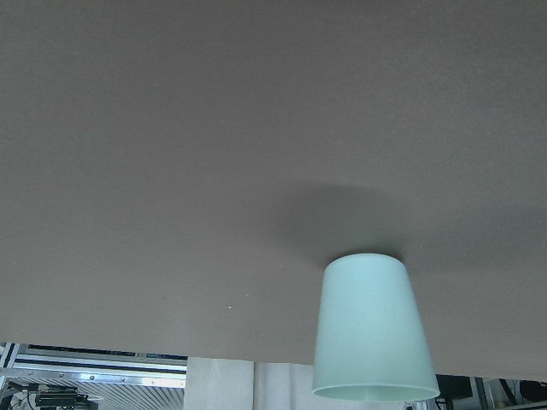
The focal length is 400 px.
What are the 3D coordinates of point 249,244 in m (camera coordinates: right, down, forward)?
(-0.016, 0.025, 0.265)

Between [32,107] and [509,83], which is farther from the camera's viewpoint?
[32,107]

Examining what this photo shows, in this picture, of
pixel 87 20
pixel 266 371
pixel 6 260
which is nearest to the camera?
pixel 87 20

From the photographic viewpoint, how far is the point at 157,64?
0.145 meters

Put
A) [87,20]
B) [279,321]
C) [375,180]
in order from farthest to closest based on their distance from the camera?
[279,321] > [375,180] > [87,20]

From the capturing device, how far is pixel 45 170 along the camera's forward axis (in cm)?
20.3

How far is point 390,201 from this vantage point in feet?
0.701

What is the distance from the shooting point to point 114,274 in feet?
1.047

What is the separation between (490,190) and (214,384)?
1.006 metres

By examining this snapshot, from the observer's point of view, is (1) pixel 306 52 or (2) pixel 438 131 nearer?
(1) pixel 306 52

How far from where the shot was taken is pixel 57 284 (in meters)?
0.344

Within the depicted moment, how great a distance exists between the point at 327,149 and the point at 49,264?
0.808 ft

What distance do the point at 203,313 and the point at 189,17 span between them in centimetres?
31.8

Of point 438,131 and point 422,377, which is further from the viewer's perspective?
point 422,377

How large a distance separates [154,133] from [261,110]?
0.050 meters

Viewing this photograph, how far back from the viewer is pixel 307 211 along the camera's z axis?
0.226 m

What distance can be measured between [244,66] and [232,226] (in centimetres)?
11.9

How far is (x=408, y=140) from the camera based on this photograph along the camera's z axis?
0.173m

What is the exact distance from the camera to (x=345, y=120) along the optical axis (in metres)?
0.165

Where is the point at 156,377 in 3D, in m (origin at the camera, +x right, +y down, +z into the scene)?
(-0.317, 0.463, 1.077)

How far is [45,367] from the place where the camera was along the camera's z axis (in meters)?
1.047

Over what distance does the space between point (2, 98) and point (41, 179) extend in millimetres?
58

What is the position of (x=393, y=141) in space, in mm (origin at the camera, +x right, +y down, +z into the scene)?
(52, -29, 174)
